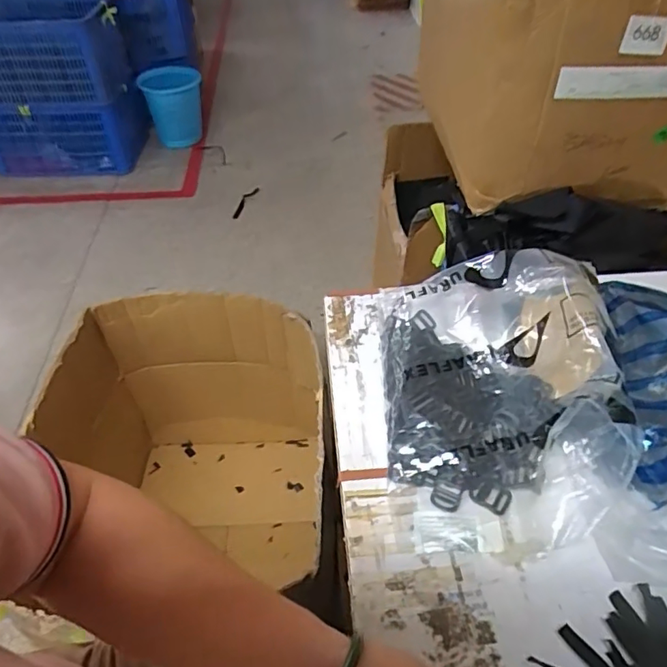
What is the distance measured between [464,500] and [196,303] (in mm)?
699

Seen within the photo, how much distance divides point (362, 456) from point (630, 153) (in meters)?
0.73

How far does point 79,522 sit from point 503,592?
335 millimetres

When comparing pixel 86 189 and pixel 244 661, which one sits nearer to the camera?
pixel 244 661

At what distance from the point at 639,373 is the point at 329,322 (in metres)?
0.34

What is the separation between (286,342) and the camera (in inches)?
44.62

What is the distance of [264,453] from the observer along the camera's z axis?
4.402 feet

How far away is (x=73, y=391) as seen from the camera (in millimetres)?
991

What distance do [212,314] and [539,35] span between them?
73.5 cm

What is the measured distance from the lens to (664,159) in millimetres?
917

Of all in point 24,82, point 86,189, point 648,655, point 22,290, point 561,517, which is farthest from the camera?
point 86,189

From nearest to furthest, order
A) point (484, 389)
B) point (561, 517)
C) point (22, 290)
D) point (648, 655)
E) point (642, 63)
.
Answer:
point (648, 655) < point (561, 517) < point (484, 389) < point (642, 63) < point (22, 290)

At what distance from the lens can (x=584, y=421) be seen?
50.8 centimetres

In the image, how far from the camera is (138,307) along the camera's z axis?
40.29 inches

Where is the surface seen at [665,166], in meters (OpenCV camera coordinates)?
(0.579, -0.292, 0.927)

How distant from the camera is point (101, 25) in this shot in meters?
1.90

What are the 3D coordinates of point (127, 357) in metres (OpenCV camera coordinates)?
(-0.437, 0.050, 1.129)

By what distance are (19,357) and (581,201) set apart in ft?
5.15

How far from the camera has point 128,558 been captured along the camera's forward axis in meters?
0.34

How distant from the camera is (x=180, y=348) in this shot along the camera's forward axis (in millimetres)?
1142

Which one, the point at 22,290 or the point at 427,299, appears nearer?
the point at 427,299

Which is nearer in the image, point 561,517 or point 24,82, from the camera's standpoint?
point 561,517

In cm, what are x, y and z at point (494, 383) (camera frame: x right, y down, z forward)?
(16.3, 5.1, 53.9)
